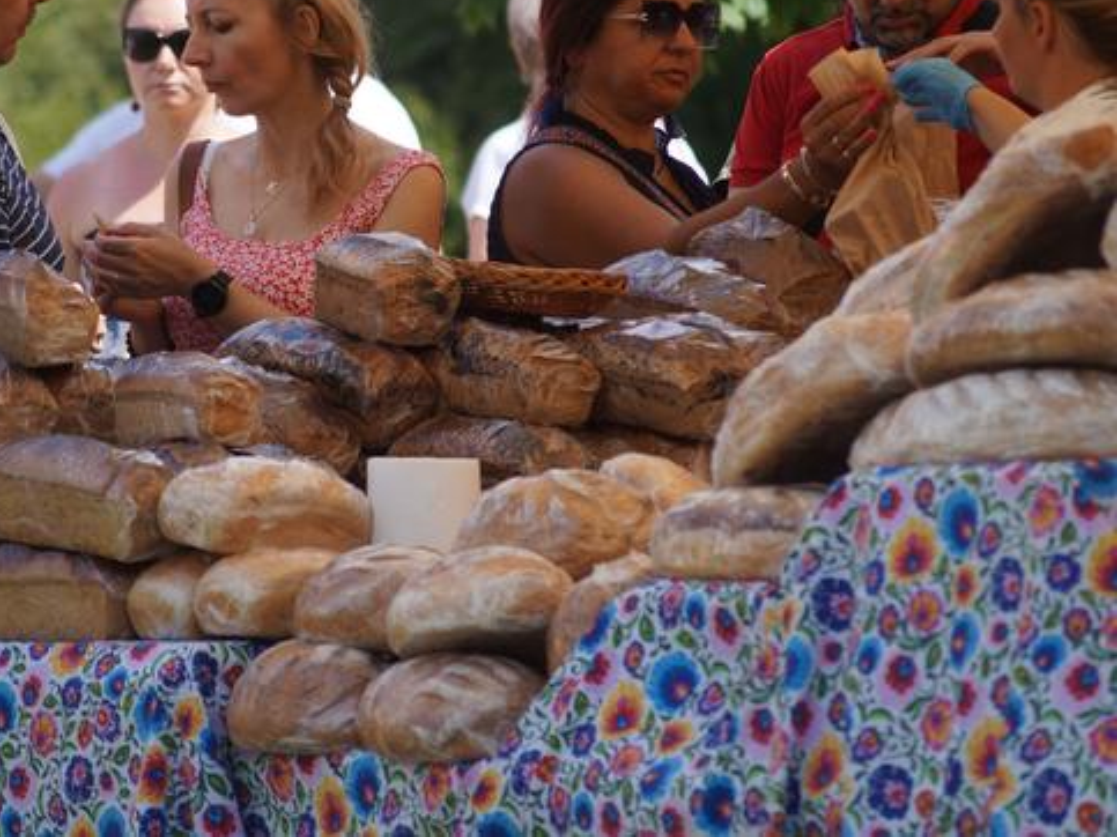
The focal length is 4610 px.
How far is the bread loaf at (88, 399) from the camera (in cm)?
635.6
